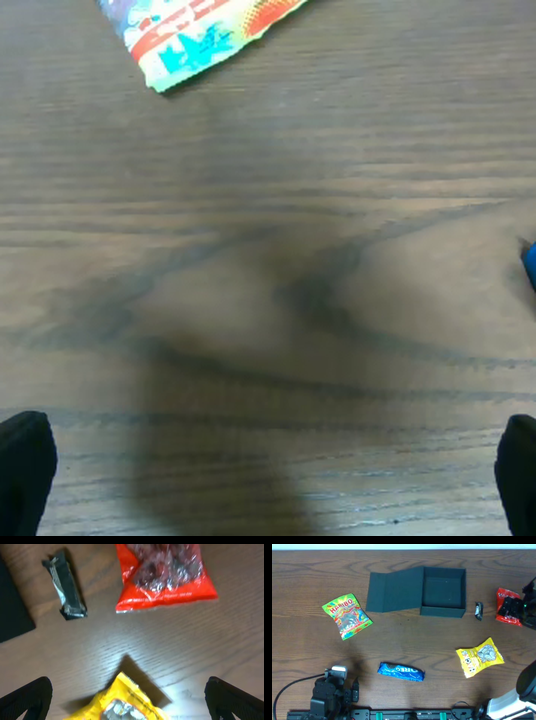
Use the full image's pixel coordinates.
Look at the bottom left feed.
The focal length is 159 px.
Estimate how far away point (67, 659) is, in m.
0.244
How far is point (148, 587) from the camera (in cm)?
16.5
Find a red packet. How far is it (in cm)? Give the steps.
Position in the image: (165, 576)
Opposite edges: (122, 578), (209, 577)
Apparent size = sqrt((209 - 122)**2 + (578 - 577)**2) = 87 px
True size ~ 9.3 cm
Distance from the camera = focal length * true size / apparent size = 159 * 9.3 / 87 = 17.0 cm
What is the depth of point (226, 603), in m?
0.192
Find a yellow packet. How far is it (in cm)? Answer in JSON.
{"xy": [118, 705], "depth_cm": 22.1}
